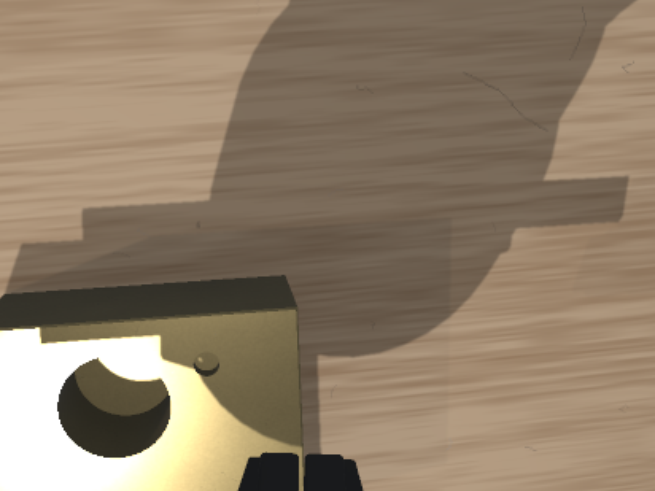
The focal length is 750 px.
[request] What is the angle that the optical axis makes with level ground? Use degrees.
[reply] about 75°
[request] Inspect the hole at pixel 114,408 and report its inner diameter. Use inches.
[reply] about 1.1 inches
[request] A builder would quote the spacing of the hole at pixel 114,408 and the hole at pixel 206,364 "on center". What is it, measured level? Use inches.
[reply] about 1.0 inches
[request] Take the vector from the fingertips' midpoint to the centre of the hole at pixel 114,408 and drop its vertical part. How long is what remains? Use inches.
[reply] about 1.6 inches
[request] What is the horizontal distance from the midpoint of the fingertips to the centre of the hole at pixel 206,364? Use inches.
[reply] about 1.0 inches
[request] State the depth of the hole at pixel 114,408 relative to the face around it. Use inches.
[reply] about 1.0 inches
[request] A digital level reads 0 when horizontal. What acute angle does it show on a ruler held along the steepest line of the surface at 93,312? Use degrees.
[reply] about 90°
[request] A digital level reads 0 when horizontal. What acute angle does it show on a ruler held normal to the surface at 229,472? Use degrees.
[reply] about 90°
